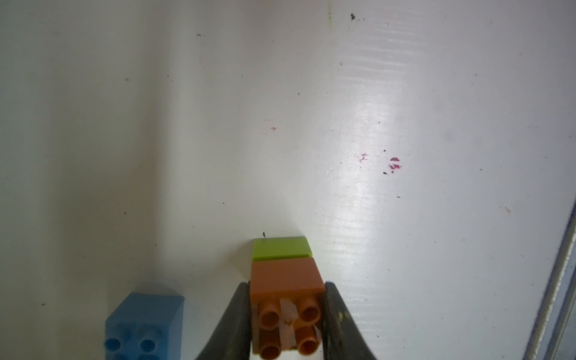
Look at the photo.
(1) How much up-down offset separates the orange brick at (286, 284) from the TCP's approach line in the tool frame?
Solution: Up by 1.4 centimetres
(2) In the direction the gripper is pointing, how far off is the green brick at (274, 248)?
Solution: 1.9 centimetres
(3) how far to the blue brick at (145, 321) from the fingertips
Solution: 7.5 centimetres
